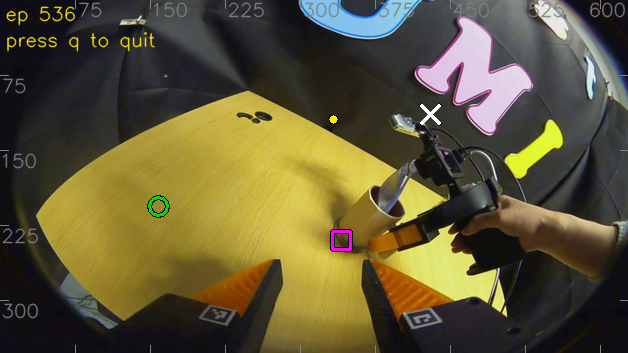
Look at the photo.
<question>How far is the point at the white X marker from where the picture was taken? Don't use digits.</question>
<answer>Fifty-four centimetres</answer>
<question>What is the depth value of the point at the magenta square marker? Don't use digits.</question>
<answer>Thirty-five centimetres</answer>
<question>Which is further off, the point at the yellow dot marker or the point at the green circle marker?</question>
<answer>The point at the yellow dot marker</answer>
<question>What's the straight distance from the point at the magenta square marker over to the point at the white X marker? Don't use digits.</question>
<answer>Fifty centimetres</answer>
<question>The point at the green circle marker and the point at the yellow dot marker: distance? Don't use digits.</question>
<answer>Fifty-eight centimetres</answer>
